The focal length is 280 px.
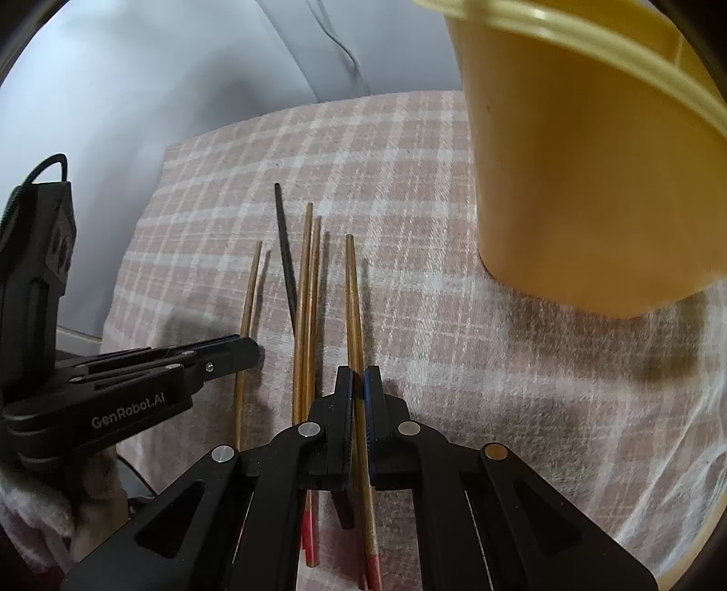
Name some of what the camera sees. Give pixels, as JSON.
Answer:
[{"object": "yellow cup", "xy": [591, 182]}]

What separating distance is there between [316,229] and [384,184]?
0.181 feet

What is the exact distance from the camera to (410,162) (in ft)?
0.574

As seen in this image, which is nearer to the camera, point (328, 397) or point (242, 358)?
point (328, 397)

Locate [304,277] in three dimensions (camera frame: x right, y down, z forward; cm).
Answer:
(-3.3, -1.5, 16.6)

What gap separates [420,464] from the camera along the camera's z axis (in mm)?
63

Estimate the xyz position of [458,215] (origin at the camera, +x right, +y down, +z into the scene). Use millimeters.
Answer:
(60, -51, 154)

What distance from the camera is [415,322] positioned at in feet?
0.475

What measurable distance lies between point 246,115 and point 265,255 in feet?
1.182

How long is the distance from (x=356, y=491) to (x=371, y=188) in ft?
0.610

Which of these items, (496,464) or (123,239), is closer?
(496,464)

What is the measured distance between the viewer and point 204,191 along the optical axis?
24.6cm

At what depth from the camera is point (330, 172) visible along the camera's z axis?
7.65 inches

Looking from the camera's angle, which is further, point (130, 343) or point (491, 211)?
point (130, 343)

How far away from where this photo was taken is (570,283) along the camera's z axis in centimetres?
9.4

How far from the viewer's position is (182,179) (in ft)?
0.898

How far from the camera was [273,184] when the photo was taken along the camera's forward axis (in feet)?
0.690

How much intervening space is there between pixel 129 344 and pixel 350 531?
0.920 feet
